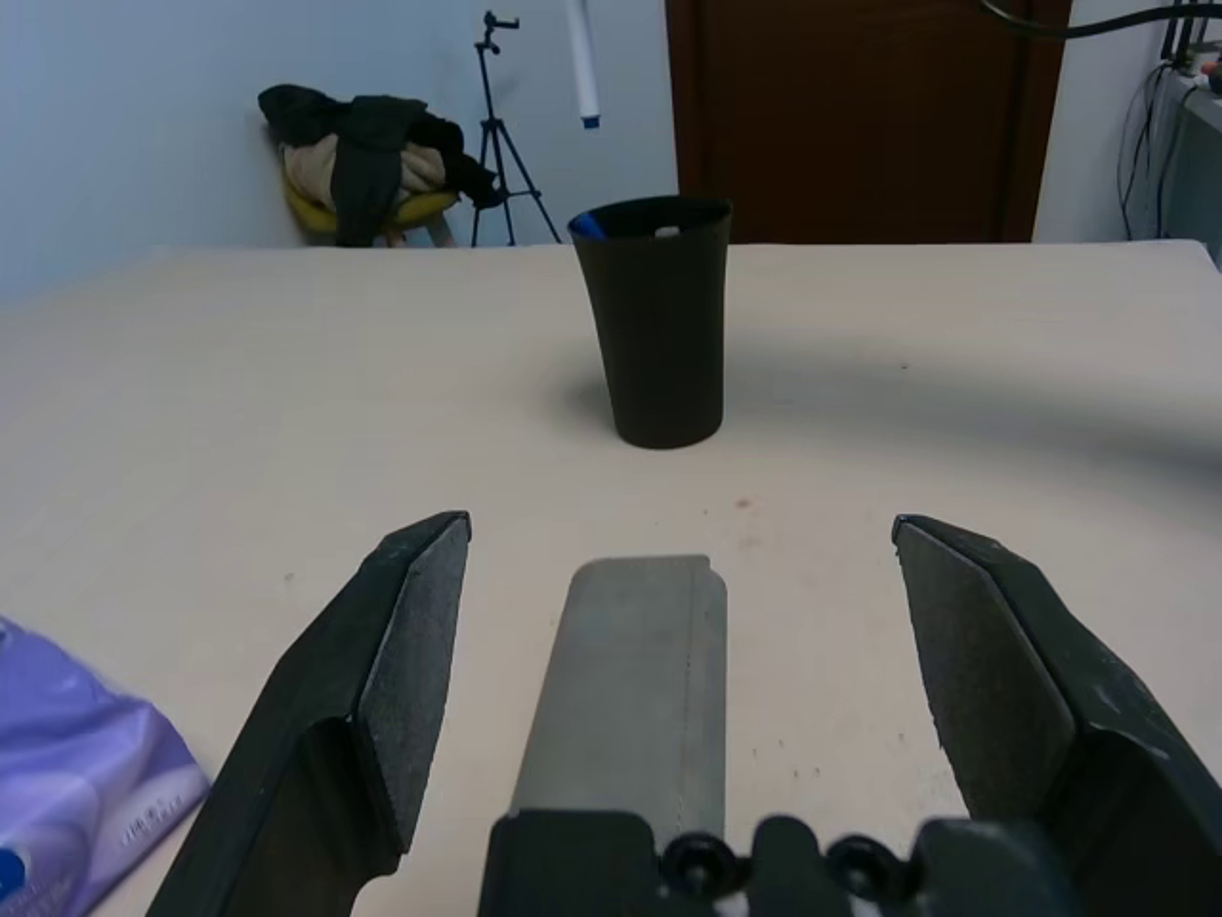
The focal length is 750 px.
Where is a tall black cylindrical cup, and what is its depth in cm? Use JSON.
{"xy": [652, 256], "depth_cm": 33.0}
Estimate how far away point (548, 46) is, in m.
2.143
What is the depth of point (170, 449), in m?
0.470
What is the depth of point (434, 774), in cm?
23.9
